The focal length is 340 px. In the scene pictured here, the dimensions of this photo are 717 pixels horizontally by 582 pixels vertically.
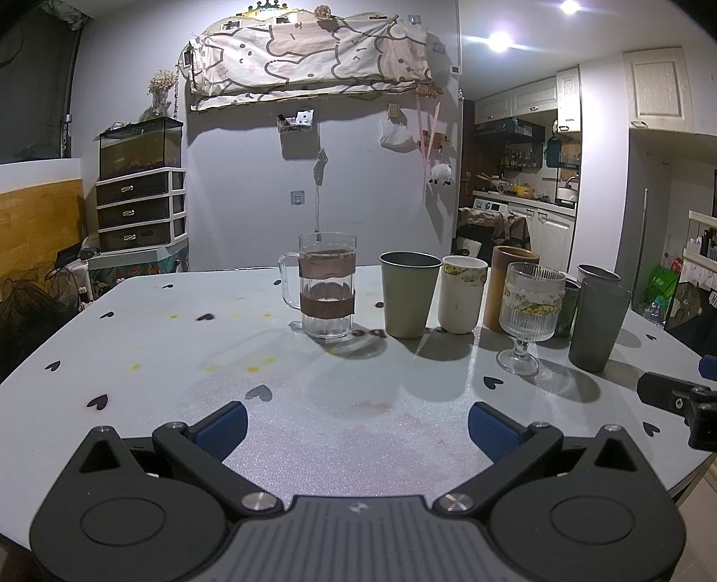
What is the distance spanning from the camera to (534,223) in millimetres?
2189

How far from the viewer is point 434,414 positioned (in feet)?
0.973

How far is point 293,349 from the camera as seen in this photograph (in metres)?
0.400

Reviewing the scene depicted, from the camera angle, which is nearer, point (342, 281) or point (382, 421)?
point (382, 421)

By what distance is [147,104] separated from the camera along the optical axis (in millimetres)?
923

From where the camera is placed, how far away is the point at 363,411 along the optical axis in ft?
0.987

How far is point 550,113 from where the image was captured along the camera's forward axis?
6.178ft

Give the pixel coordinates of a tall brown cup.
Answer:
(495, 291)

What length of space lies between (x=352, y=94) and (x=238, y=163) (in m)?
0.508

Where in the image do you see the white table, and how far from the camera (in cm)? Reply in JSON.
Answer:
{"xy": [179, 358], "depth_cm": 36.6}

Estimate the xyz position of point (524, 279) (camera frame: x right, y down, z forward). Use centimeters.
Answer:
(17.3, -4.8, 31.4)

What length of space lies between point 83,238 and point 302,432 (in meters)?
1.488

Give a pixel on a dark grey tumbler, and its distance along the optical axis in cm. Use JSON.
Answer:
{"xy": [596, 325], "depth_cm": 33.2}

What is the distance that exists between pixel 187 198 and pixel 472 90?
9.245ft

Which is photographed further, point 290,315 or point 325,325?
point 290,315

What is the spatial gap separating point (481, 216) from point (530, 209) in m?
1.212

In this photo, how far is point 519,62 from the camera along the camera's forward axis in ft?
5.146

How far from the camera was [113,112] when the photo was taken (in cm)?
89.8

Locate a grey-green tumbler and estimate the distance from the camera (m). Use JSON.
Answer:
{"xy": [409, 294], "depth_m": 0.400}

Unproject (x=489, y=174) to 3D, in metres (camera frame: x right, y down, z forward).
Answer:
(1.426, -1.637, 3.168)

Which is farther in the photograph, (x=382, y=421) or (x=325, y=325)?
(x=325, y=325)

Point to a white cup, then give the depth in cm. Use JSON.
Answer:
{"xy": [462, 294], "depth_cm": 41.5}

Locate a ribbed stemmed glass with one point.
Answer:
(529, 320)
